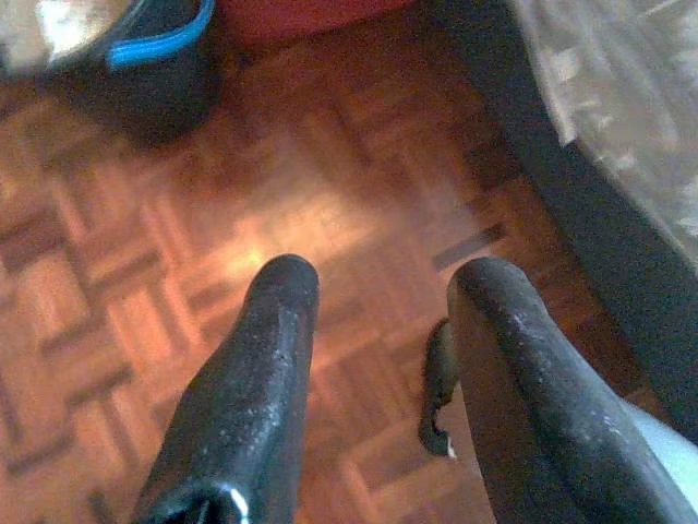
The depth of pixel 140,505 is 53 mm.
The depth of the wooden parquet floor located at 143,317 is 664 mm.
The depth of pixel 182,245 is 670 mm.
Pixel 117,43 sits 388 mm from the camera.
In this image, the depth of pixel 357,203 is roughly 662 mm.
The straight-line distance between the wooden parquet floor located at 143,317 and pixel 62,374 is 149 mm.
